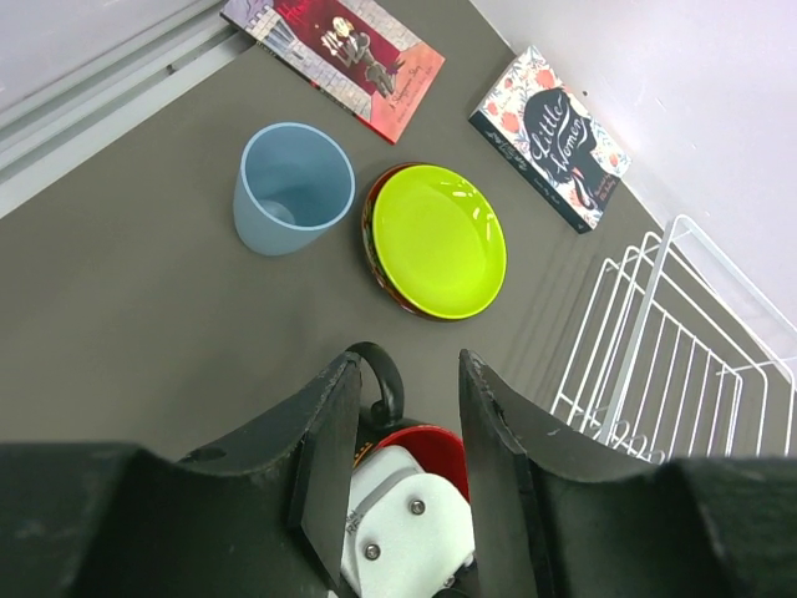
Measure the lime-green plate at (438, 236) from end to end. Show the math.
Real size ≈ 15.1 cm
Edge pixels: (403, 169), (475, 313)
Apparent size = √((475 − 403)² + (313 − 169)²) = 161 px
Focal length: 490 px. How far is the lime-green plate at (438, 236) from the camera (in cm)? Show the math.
Distance = focal length × real size ÷ apparent size = 490 × 15.1 ÷ 161 = 46.0 cm
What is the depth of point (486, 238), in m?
0.50
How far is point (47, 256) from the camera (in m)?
0.34
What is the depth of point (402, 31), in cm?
52.2
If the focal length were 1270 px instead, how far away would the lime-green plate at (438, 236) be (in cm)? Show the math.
Distance = focal length × real size ÷ apparent size = 1270 × 15.1 ÷ 161 = 119.1 cm
